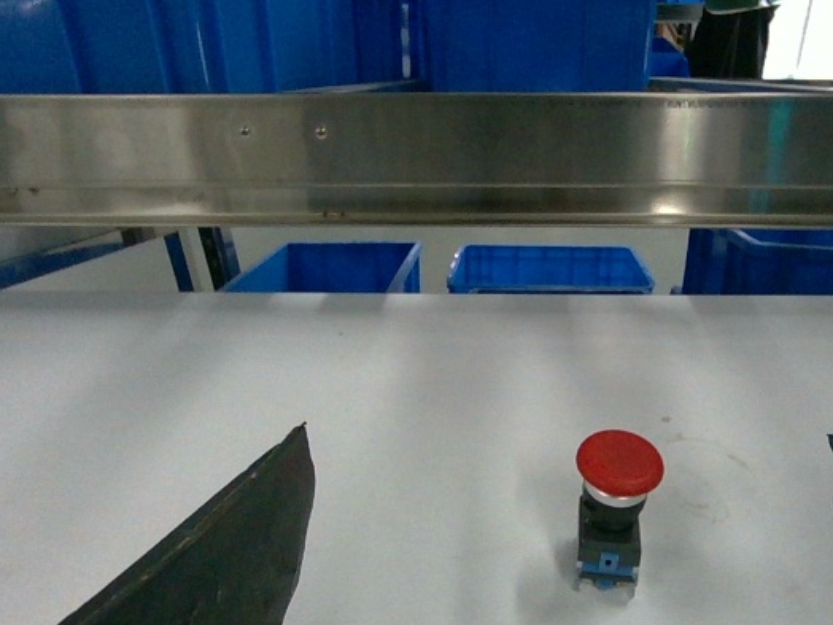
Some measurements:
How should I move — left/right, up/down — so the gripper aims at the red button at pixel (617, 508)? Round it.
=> 4 centimeters right, 14 centimeters down
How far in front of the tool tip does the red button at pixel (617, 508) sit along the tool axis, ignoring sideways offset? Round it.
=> 13 centimeters
